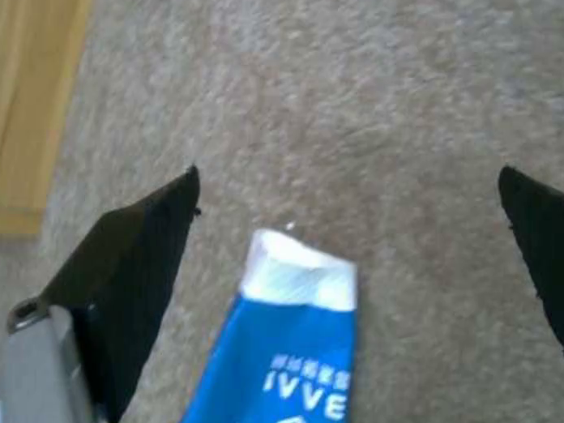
I'm wondering how far the point at x=320, y=332 is from the point at x=61, y=65. (in cm) A rough figure will do. Number only.
29
Tell me the distance from the camera to the point at x=61, y=65. (in cm) A rough figure will do. Number only.
33
Is the point at x=8, y=67 less than 20 centimeters out from the lens? Reply YES or NO.
NO
What's the 3D distance the point at x=261, y=411 to the point at x=408, y=134? (in cm) A rough figure will do. Number only.
11
In terms of distance from the camera, does the point at x=320, y=332 exceed the point at x=538, y=95? Reply YES or NO.
YES
Camera-to-point at x=408, y=134 range? (in cm) A rough figure will do. Number only.
17
i need the depth for the point at x=261, y=411
(in cm) A rough figure will do. Number only.
17
